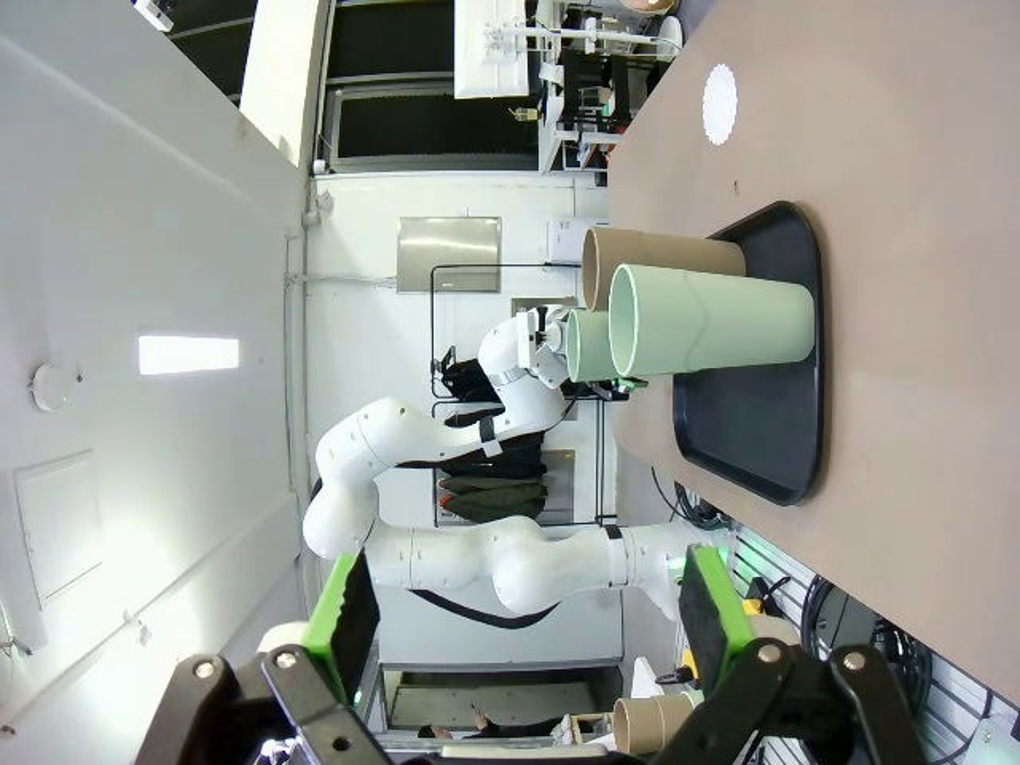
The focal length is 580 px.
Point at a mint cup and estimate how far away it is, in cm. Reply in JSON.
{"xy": [678, 319], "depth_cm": 39.8}
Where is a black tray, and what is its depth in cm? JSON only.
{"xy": [745, 421], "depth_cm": 55.6}
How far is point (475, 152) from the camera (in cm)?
442.8
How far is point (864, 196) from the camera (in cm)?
34.0
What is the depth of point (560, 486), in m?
4.23
